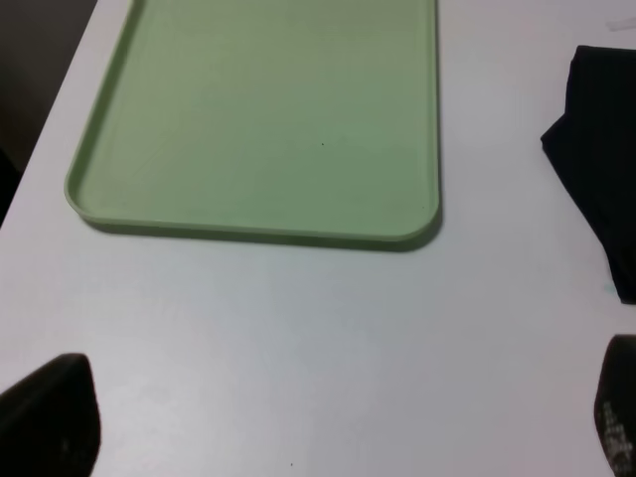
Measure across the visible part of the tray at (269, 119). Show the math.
True span ≈ 27.2 cm
Opposite edges: (87, 125), (438, 125)
Span in pixels = 438 − 87 = 351 px
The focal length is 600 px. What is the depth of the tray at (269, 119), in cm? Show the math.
Depth = focal length × true span ÷ span in pixels = 600 × 27.2 ÷ 351 = 46.5 cm
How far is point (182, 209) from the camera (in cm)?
43.7
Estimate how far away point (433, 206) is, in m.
0.426
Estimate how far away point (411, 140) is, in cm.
46.8
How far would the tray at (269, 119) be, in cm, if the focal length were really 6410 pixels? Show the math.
Depth = focal length × true span ÷ span in pixels = 6410 × 27.2 ÷ 351 = 496.7 cm
